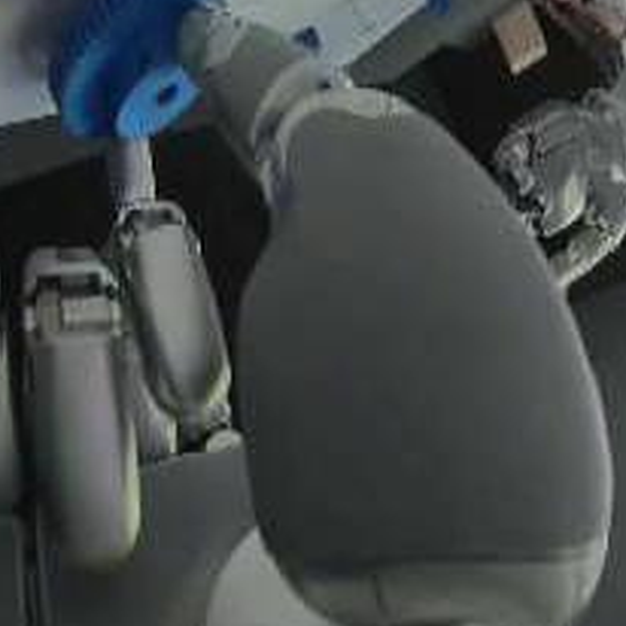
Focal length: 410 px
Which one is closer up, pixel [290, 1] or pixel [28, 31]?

Pixel [28, 31] is closer.

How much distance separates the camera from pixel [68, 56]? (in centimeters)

It's roughly 9.0 cm from the lens.

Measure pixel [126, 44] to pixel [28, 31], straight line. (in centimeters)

roughly 2.9 cm

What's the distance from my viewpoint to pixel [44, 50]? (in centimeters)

About 9.4 cm from the camera.

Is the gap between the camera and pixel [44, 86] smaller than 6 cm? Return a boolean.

false

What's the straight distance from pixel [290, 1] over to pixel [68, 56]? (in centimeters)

Looks like 12.1 cm.

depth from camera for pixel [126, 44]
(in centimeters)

Maybe 9.5 cm.

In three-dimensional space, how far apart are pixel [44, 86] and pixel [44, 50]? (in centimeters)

The distance is about 2.0 cm.

